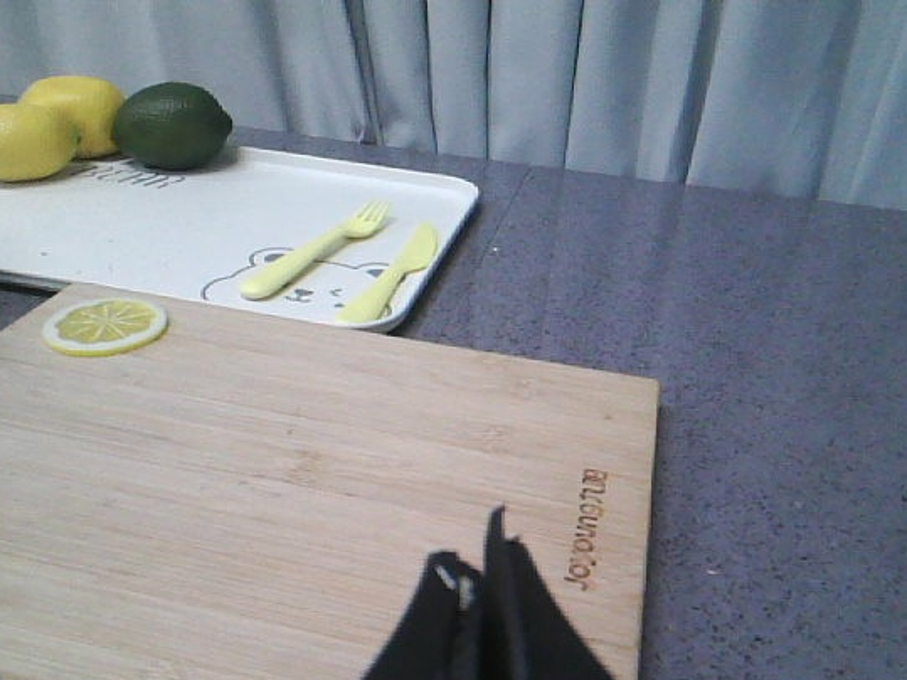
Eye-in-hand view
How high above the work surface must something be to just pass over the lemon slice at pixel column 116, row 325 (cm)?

2.0 centimeters

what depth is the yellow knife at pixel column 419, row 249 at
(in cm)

56.4 centimeters

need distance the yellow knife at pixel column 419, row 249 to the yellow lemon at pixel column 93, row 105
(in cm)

30.5 centimeters

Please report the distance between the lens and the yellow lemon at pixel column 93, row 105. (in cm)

65.6 centimeters

